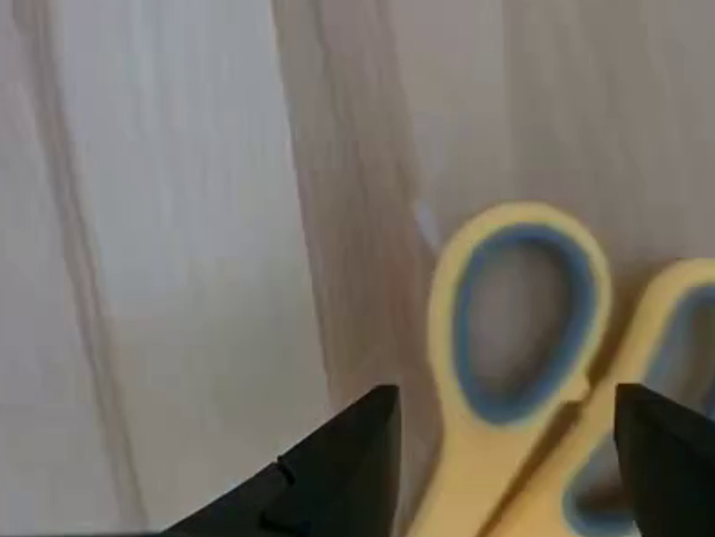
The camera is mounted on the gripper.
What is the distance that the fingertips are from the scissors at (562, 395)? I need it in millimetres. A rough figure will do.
30 mm
